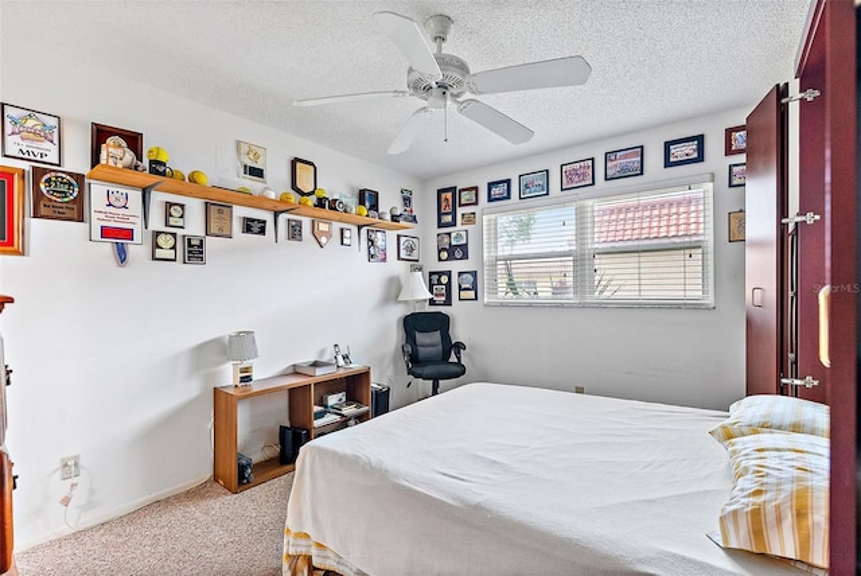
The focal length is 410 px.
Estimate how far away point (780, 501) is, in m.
1.003
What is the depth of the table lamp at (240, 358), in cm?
275.2
